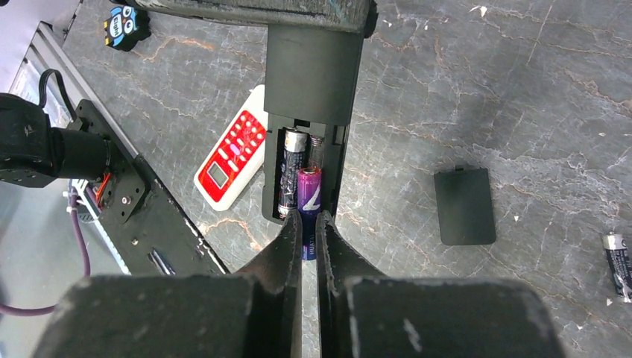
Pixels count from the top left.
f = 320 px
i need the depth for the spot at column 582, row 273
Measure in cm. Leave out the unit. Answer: 21
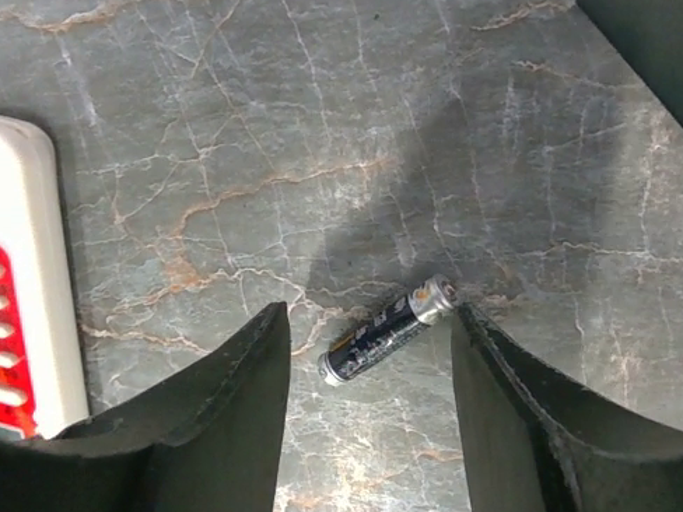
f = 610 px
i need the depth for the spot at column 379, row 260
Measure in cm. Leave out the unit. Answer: 15
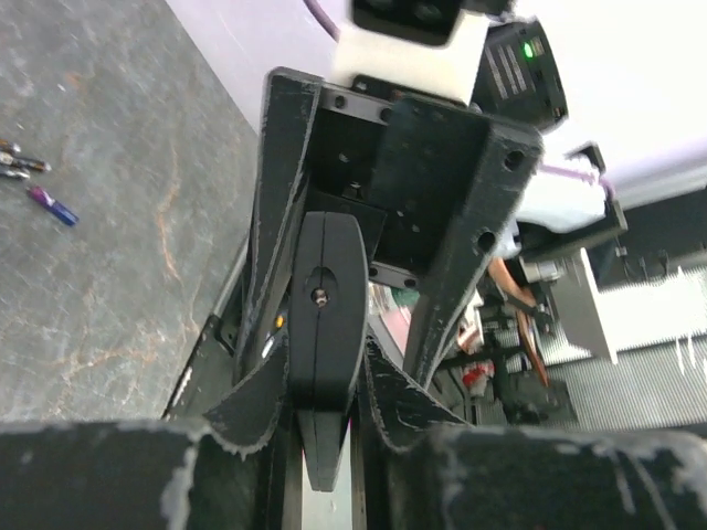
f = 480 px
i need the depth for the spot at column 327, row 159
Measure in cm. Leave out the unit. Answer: 21
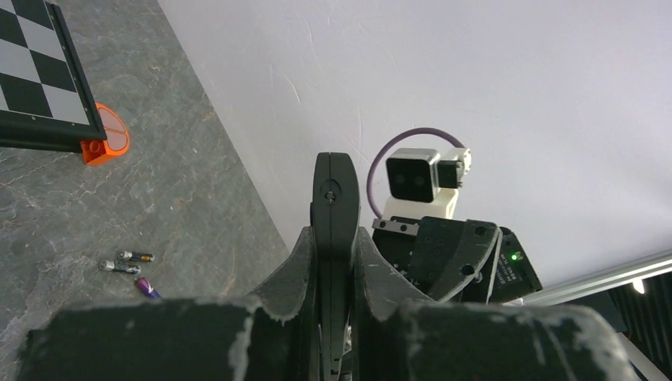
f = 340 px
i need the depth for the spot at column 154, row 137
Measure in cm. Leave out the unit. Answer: 50
